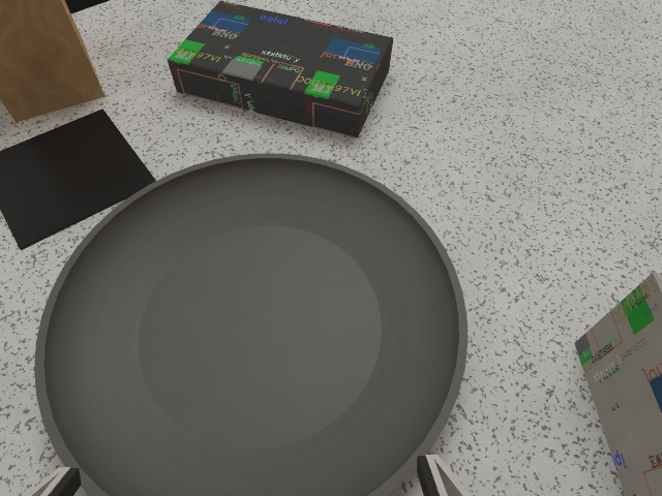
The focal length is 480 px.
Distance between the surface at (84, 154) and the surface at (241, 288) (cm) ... 12.9
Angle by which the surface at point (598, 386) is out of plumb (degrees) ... 0
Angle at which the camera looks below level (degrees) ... 56
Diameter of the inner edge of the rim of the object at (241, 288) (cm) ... 16.6
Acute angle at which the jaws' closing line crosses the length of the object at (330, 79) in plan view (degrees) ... 21
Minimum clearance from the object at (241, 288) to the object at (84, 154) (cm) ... 2.4
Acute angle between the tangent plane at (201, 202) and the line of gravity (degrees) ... 63
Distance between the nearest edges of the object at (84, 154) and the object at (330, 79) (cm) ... 4.4
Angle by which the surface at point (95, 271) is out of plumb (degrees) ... 55
